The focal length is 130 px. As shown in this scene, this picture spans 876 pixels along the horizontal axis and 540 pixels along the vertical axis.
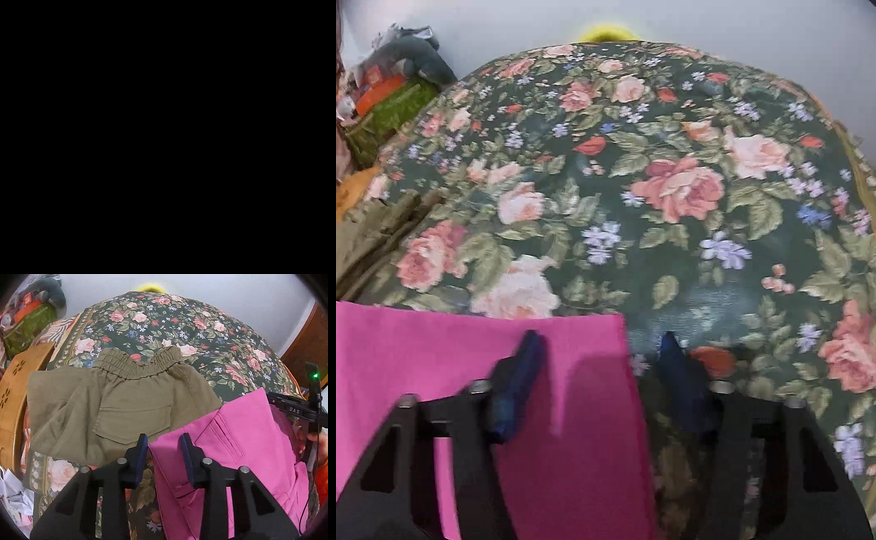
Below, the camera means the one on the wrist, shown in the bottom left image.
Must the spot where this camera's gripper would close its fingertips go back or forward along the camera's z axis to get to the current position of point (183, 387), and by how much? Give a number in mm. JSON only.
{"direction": "forward", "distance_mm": 36}

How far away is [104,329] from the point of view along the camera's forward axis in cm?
25.4

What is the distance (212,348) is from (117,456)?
0.328 metres

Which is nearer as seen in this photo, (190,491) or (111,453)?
(190,491)

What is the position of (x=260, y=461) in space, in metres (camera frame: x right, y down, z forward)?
(0.115, 0.066, 0.107)

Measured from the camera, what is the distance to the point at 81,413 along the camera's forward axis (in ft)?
0.528

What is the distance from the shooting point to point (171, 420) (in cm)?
14.2

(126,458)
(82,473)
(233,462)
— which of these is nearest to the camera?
(82,473)

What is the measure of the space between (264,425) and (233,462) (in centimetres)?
6.9

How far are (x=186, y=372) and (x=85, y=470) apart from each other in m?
0.161

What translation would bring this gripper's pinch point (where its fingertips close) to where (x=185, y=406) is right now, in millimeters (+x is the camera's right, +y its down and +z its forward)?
(24, -35, 14)

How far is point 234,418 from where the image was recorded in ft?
0.380

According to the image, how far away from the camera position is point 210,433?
0.361 feet

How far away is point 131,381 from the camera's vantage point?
20.8 centimetres

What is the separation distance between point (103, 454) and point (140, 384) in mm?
125

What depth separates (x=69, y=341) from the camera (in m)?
0.226

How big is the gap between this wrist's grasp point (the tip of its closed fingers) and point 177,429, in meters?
0.024

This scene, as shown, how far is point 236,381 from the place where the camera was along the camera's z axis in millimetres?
176

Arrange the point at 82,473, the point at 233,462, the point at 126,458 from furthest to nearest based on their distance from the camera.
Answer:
the point at 233,462, the point at 126,458, the point at 82,473

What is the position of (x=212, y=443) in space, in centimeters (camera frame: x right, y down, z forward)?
(4.4, 3.5, 10.7)

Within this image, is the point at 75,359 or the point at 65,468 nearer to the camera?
the point at 65,468

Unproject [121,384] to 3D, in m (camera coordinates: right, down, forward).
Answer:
(-0.074, -0.037, 0.206)

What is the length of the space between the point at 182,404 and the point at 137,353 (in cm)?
19.5

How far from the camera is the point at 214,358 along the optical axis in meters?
0.227

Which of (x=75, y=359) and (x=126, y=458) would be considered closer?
(x=126, y=458)

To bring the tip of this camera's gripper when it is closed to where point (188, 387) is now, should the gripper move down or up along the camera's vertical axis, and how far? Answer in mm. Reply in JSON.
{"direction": "up", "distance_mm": 59}

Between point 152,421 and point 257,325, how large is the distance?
1.792 meters
